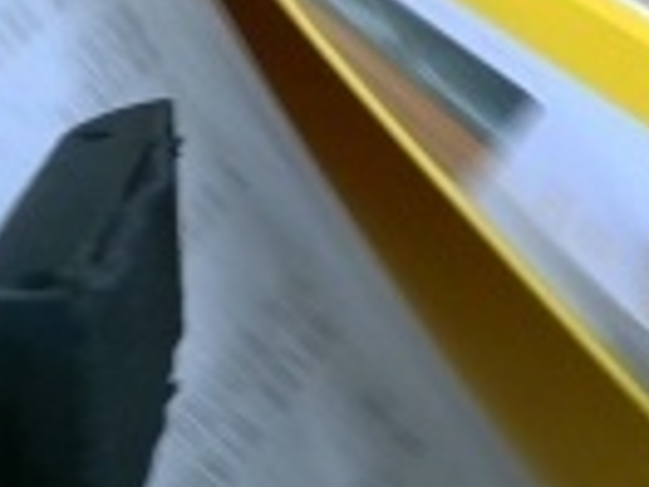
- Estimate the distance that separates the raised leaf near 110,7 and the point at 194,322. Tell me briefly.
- approx 0.064 m
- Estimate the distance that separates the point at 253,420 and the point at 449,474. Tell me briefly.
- approx 0.031 m
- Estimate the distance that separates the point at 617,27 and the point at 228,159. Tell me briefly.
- approx 0.085 m
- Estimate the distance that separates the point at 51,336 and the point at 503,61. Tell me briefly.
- approx 0.148 m
